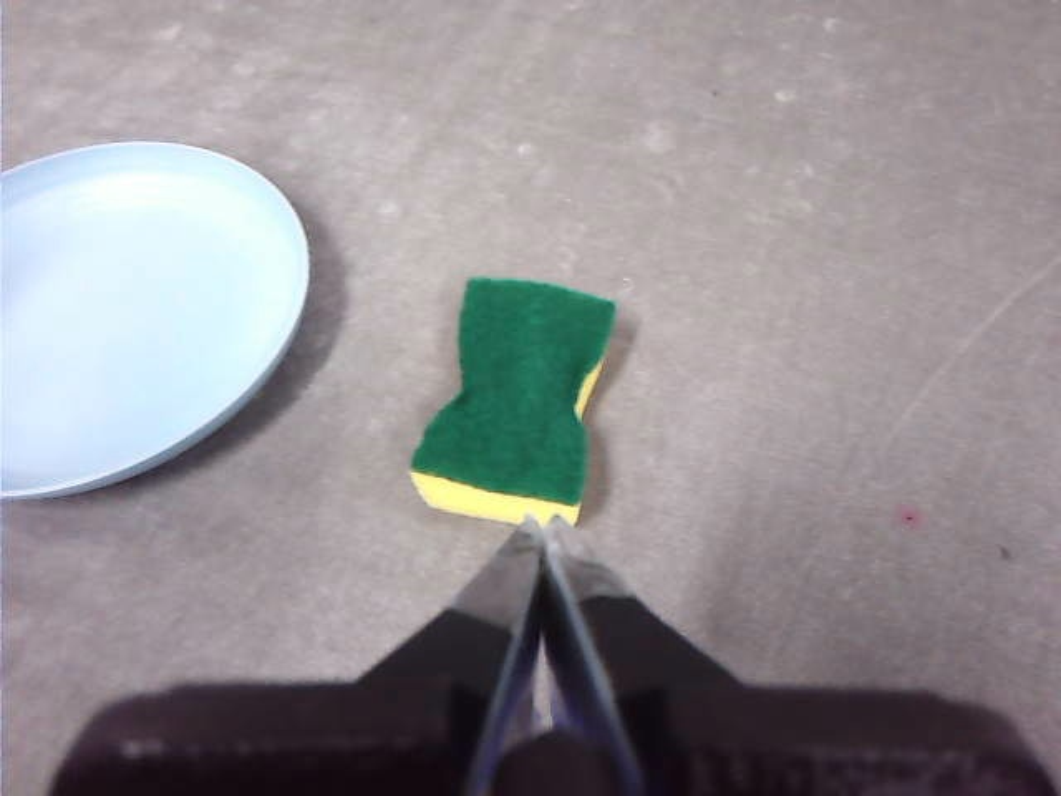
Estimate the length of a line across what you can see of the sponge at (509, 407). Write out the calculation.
Physical size ≈ 10.4 cm
Edge pixels: (490, 517), (532, 282)
Size in pixels = √((532 − 490)² + (517 − 282)²) = 239 px
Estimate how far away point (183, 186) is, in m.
0.393
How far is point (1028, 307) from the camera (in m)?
0.369
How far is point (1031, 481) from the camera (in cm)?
32.0
